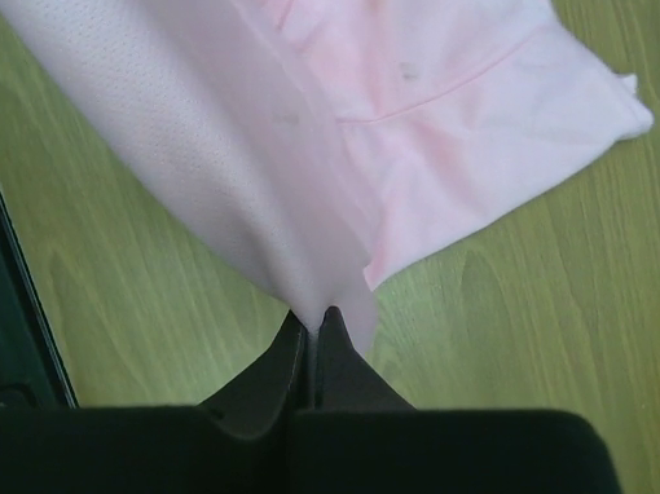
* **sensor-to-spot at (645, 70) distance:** 30.6 cm
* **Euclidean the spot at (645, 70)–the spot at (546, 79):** 7.3 cm
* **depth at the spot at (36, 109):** 28.3 cm
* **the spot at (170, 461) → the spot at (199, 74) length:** 9.9 cm
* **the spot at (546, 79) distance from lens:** 28.8 cm
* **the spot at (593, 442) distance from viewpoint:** 3.2 cm
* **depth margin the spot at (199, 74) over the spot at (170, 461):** 8.2 cm
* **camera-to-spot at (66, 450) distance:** 3.2 cm
